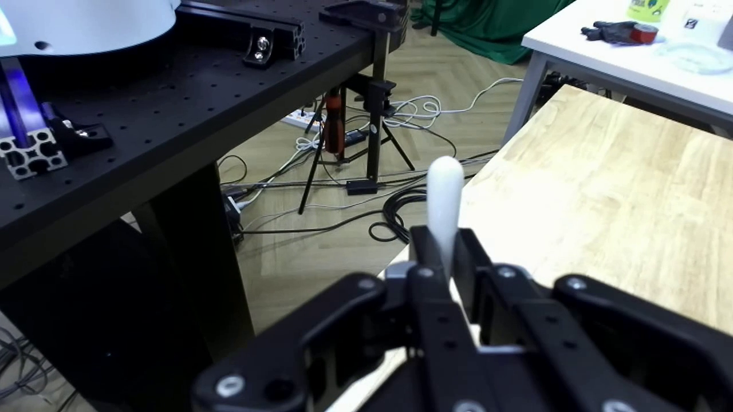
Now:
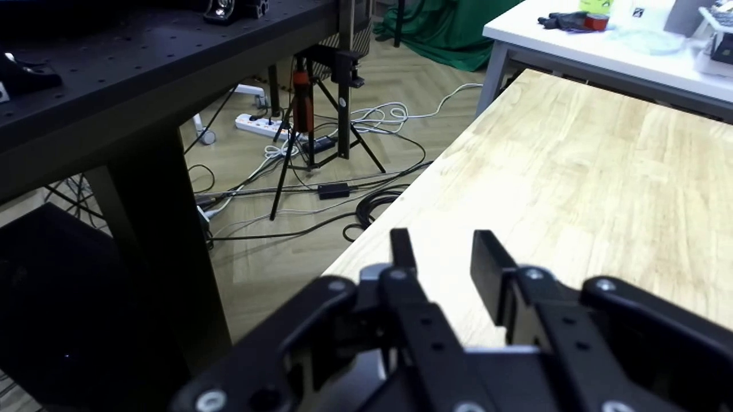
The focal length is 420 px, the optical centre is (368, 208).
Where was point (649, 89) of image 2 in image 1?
[693, 111]
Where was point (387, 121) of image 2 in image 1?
[420, 115]
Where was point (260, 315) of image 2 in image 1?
[285, 308]
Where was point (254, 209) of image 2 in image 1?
[284, 202]
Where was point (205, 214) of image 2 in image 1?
[236, 205]
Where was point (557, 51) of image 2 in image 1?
[598, 66]
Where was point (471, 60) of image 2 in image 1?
[509, 53]
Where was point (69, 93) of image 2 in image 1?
[119, 156]
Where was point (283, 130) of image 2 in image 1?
[315, 122]
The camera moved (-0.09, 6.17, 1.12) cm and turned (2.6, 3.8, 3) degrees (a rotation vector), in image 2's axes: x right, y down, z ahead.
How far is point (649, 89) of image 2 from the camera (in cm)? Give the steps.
Match in image 1: (693, 111)
Lens distortion: small
Corrected for the turn = (693, 111) rotated by (-2.6, -3.8, -3) degrees = (643, 120)
Shift in y = 120 − 89 = 31 px
Pixels from centre = 120 − 208 = -88 px
Depth = (focal length × move down − pixels from centre × move ahead) ÷ shift = (420 × 6.17 − (-88) × 1.12) ÷ 31 = (2591.4 − (-98.56)) ÷ 31 = 2689.96 ÷ 31 = 86.8 cm
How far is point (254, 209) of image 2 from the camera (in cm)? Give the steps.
Match in image 1: (284, 202)
Lens distortion: small
Corrected for the turn = (284, 202) rotated by (-2.6, -3.8, -3) degrees = (255, 226)
Shift in y = 226 − 209 = 17 px
Pixels from centre = 226 − 208 = 18 px
Depth = (focal length × move down − pixels from centre × move ahead) ÷ shift = (420 × 6.17 − 18 × 1.12) ÷ 17 = (2591.4 − 20.16) ÷ 17 = 2571.24 ÷ 17 = 151.2 cm
